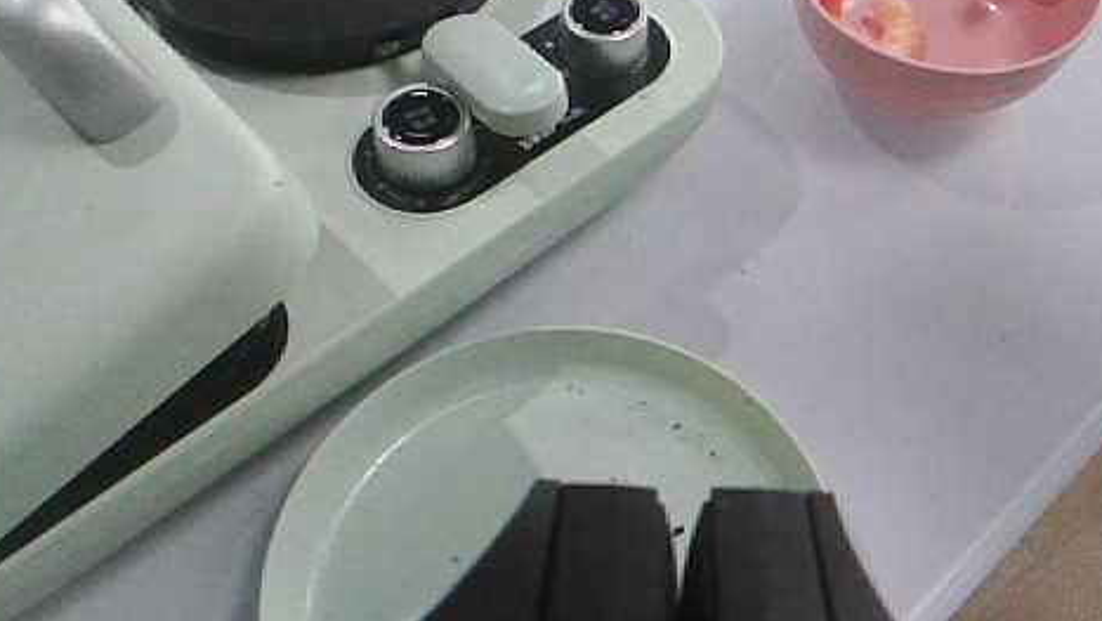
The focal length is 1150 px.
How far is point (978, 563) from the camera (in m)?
0.41
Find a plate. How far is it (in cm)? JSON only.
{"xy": [418, 478], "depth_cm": 40.1}
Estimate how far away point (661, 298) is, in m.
0.46
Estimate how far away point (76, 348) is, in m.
0.30
